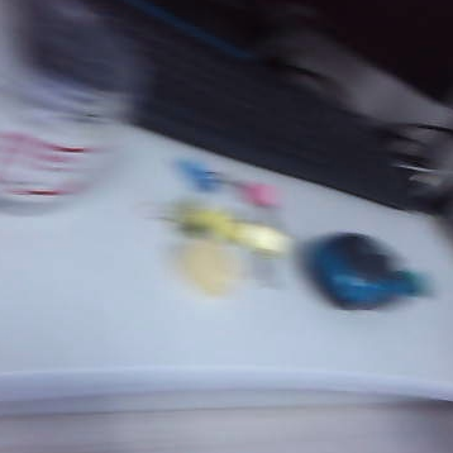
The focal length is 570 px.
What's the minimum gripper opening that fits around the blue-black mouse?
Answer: In reality, the blue-black mouse is 6.5 cm wide.
